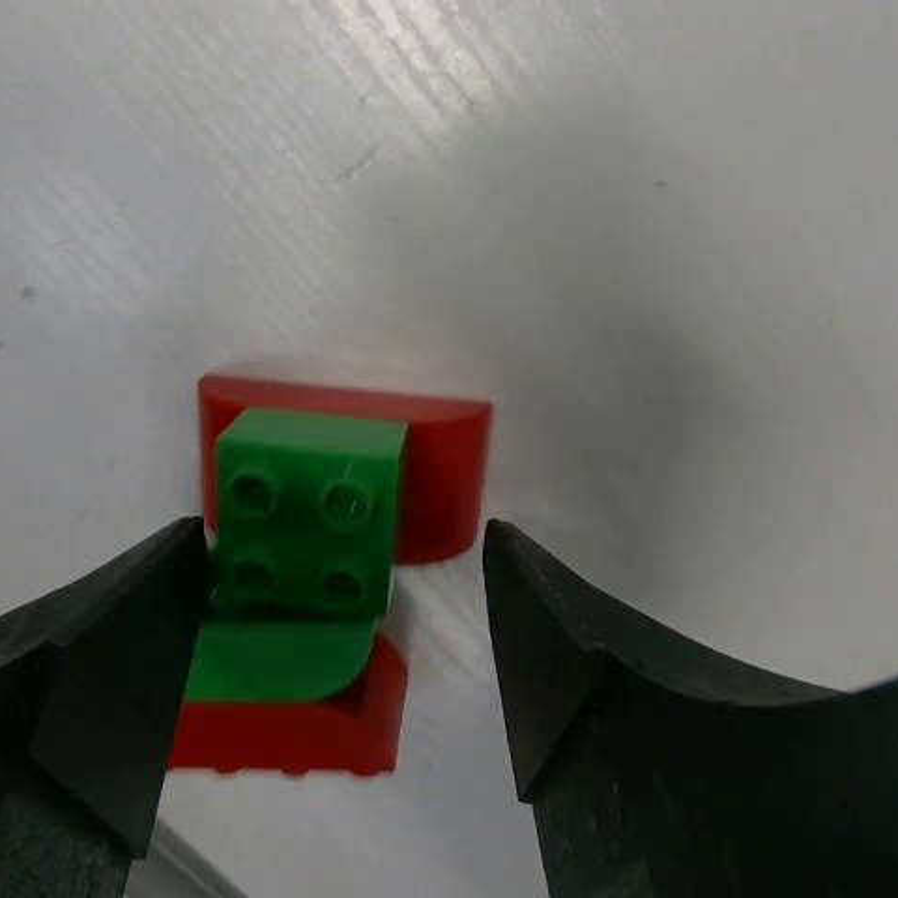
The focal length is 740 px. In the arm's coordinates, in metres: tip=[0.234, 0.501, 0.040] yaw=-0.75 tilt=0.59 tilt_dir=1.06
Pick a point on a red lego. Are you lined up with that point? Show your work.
Red lego: pixel (448, 429)
Going straight down, the gripper lands at: (341, 538)
Error right in the picture ≈ 0.021 m
Error up in the picture ≈ 0.023 m
Picture right, in the arm's axes = (cos(yaw), sin(yaw)) = (cos(-0.75), sin(-0.75)) = (0.732, -0.682)
Picture up, in the arm's axes = (-sin(yaw), cos(yaw)) = (0.682, 0.732)
Move = error right × picture right + error up × picture up = 0.021 × (0.732, -0.682) + 0.023 × (0.682, 0.732) = (0.031, 0.003) m
New position = tip + move = (0.234, 0.501) + (0.031, 0.003) = (0.265, 0.504) m
Distance to move = √(0.031² + 0.003²) = 0.031 m
Lined up (within 0.02 m)? 0.031 ≥ 0.02, so no
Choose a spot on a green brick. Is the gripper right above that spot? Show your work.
Green brick: pixel (309, 481)
Going straight down, the gripper lands at: (341, 538)
Error right in the picture ≈ -0.001 m
Error up in the picture ≈ 0.018 m
Picture right, in the arm's axes = (cos(yaw), sin(yaw)) = (cos(-0.75), sin(-0.75)) = (0.732, -0.682)
Picture up, in the arm's axes = (-sin(yaw), cos(yaw)) = (0.682, 0.732)
Move = error right × picture right + error up × picture up = -0.001 × (0.732, -0.682) + 0.018 × (0.682, 0.732) = (0.012, 0.014) m
New position = tip + move = (0.234, 0.501) + (0.012, 0.014) = (0.246, 0.515) m
Distance to move = √(0.012² + 0.014²) = 0.018 m
Lined up (within 0.02 m)? 0.018 < 0.02, so yes
